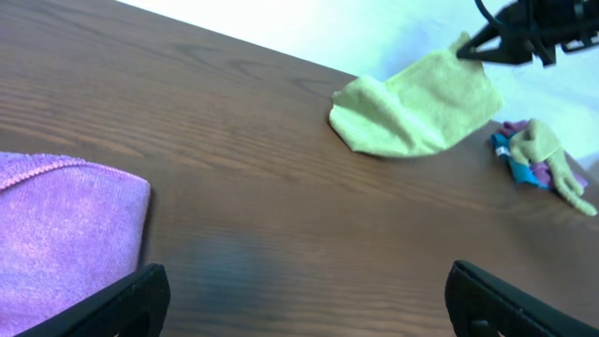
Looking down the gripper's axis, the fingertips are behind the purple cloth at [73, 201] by 11.5 centimetres.
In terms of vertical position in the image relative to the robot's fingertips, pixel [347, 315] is further down.
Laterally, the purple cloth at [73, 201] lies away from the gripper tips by 16.6 centimetres left.
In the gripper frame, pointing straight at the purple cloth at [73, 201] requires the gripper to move down.
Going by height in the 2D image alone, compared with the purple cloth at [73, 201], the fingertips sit lower.
